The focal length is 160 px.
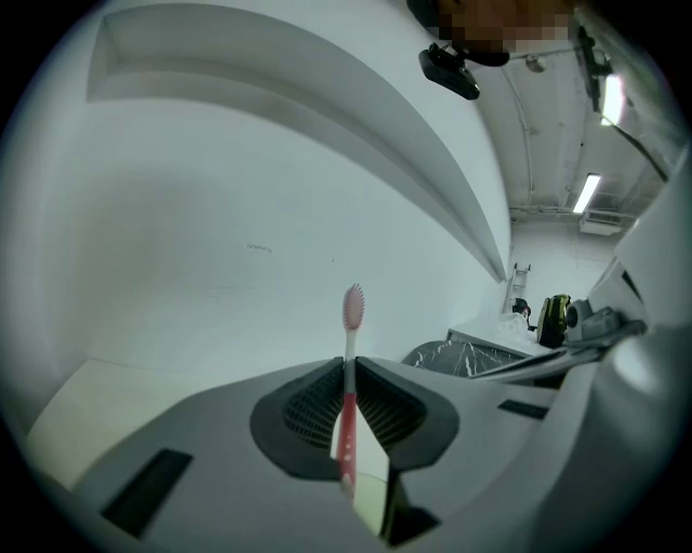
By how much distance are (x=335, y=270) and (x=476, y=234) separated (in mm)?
1257

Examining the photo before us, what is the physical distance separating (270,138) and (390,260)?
1.551 feet

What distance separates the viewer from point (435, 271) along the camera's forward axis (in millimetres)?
730

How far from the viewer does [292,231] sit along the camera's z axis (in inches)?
13.33

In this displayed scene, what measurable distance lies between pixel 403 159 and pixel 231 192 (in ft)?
1.86

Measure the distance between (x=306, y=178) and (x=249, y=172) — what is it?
0.12 meters

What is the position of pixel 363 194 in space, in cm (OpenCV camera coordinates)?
(4.7, -23.3, 43.1)

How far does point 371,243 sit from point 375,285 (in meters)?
0.13

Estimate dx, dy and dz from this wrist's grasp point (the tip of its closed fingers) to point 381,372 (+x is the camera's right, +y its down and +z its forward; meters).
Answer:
(0.012, 0.002, -0.024)

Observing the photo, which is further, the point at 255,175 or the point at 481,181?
the point at 481,181

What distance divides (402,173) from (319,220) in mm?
384

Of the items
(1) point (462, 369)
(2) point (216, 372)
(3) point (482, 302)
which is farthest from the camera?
(3) point (482, 302)

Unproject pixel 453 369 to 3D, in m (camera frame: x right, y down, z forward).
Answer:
(0.425, 0.371, 0.533)

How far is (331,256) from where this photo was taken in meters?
0.40

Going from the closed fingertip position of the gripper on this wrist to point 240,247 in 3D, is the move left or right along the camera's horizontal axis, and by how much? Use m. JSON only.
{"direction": "left", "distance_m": 0.215}

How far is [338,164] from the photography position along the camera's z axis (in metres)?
0.37

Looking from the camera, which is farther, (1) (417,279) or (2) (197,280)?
(1) (417,279)

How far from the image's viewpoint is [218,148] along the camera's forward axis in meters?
0.22

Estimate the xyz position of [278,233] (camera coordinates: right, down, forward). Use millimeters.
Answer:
(-144, -91, 322)

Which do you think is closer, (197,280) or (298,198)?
(197,280)

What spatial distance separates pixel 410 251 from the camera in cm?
58.8

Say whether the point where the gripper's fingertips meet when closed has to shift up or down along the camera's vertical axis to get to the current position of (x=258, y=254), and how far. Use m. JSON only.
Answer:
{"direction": "up", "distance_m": 0.100}

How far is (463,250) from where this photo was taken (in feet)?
3.10

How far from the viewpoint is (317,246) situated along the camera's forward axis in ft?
1.24

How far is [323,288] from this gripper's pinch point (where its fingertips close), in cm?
30.2

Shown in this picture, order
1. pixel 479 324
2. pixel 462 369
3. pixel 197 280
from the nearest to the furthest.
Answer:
pixel 197 280, pixel 462 369, pixel 479 324

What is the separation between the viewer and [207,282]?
254 mm
